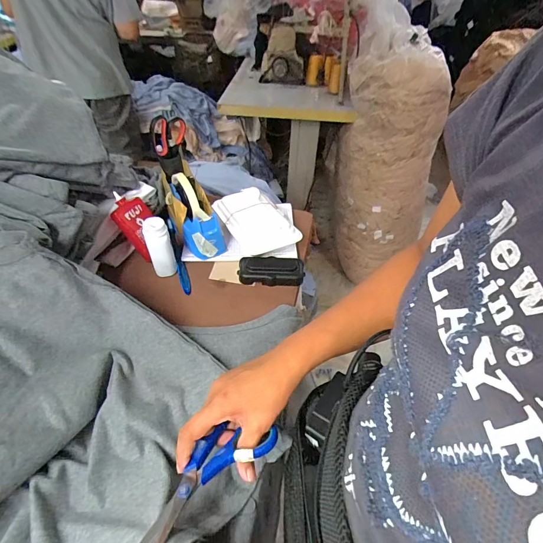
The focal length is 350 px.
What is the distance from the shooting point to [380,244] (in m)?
1.485

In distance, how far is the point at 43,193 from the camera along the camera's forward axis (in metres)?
0.462

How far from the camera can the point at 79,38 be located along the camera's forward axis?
1.304m

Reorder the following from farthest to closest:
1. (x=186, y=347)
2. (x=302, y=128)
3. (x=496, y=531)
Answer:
(x=302, y=128) → (x=186, y=347) → (x=496, y=531)

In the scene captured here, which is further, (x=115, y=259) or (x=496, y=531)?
(x=115, y=259)

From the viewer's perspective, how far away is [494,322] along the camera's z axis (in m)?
0.165

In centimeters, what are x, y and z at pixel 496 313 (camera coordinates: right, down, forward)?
(10.8, 2.0, 16.6)

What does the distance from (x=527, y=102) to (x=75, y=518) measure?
1.586 feet

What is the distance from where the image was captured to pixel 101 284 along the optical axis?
17.49 inches

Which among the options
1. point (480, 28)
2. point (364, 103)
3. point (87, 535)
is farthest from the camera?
point (480, 28)

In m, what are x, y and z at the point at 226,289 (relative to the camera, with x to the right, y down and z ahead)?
(-0.075, 0.030, 0.575)

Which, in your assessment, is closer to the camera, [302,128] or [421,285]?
[421,285]

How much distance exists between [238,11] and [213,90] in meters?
0.522

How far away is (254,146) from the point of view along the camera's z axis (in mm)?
1773

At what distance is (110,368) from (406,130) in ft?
3.833

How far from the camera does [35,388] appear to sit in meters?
0.398

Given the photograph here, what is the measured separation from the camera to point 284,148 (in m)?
1.801

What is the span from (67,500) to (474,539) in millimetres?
372

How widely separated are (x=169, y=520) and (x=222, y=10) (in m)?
1.770

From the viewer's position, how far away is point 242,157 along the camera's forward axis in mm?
1840

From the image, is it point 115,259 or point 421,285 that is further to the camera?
point 115,259

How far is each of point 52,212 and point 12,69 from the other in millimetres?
254

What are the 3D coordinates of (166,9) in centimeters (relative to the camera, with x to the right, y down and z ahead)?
(-50.3, -126.0, 165.8)
